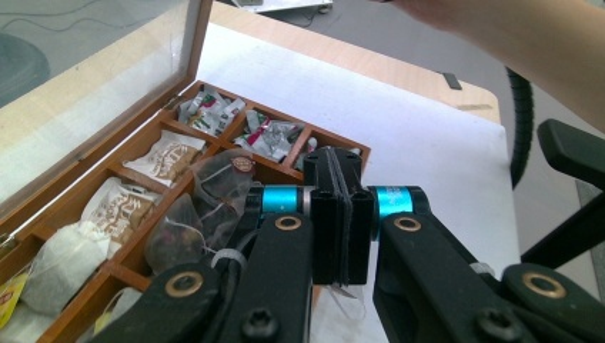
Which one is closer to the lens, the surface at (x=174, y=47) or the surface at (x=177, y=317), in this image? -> The surface at (x=177, y=317).
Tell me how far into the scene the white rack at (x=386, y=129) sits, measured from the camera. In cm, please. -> There isn't a white rack in this view.
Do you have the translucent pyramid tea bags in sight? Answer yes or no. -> Yes.
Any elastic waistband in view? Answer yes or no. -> No.
